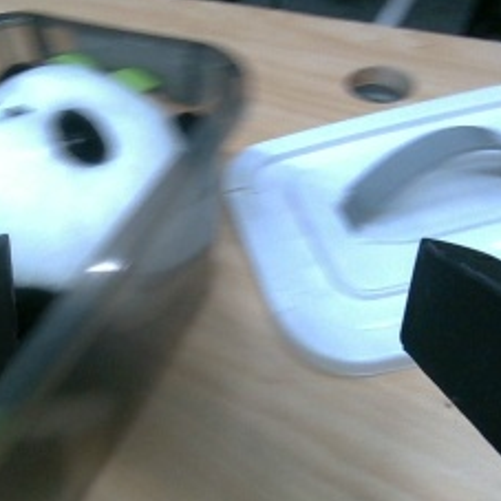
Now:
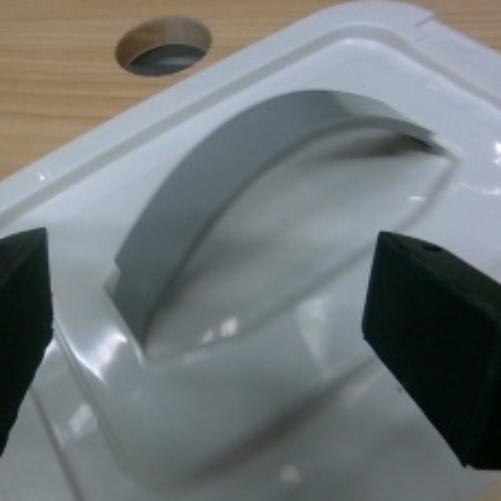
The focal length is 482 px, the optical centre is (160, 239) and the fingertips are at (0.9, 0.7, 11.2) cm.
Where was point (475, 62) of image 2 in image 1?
out of view
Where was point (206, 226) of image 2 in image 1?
[392, 190]
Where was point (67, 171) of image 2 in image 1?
[311, 143]
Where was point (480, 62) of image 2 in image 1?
out of view
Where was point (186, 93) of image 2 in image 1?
[393, 117]
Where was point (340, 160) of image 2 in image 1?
[485, 173]
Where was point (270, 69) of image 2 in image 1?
[451, 114]
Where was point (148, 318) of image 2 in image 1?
[354, 223]
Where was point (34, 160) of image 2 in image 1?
[290, 133]
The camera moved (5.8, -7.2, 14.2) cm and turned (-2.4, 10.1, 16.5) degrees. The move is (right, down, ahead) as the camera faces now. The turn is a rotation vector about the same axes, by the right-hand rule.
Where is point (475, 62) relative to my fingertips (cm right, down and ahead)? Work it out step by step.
In image 1: out of view, so can't triangulate
Estimated depth ~ 19.1 cm
Right of the camera = (x - centre x) * depth / focal length = (475 - 160) * 19.1 / 482 = 12.5 cm
Down from the camera = (y - centre y) * depth / focal length = (62 - 239) * 19.1 / 482 = -7.0 cm
From the fingertips = (right, down, depth) - fingertips = (12.5, -7.0, 19.1) - (0.9, 0.7, 11.2) = (11.6, -7.7, 7.9) cm
Between the fingers? no
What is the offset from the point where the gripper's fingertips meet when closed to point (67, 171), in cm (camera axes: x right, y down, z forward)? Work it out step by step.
In image 1: (311, 143)
Lens distortion: small
With the camera's turn undone = (311, 143) rotated by (2.4, -10.1, -16.5) degrees = (189, 99)
Shift in x = 189 - 67 = 122 px
Pixels from centre = 189 - 160 = 29 px
Depth = (focal length * move right - pixels from centre * move ahead) / shift = (482 * 5.8 - 29 * 14.2) / 122 = (2795.6 - 411.8) / 122 = 2383.8 / 122 = 19.5 cm
Right of the camera = (x - centre x) * depth / focal length = (67 - 160) * 19.5 / 482 = -3.8 cm
Down from the camera = (y - centre y) * depth / focal length = (171 - 239) * 19.5 / 482 = -2.8 cm
From the fingertips = (right, down, depth) - fingertips = (-3.8, -2.8, 19.5) - (0.9, 0.7, 11.2) = (-4.7, -3.5, 8.3) cm
Between the fingers? no
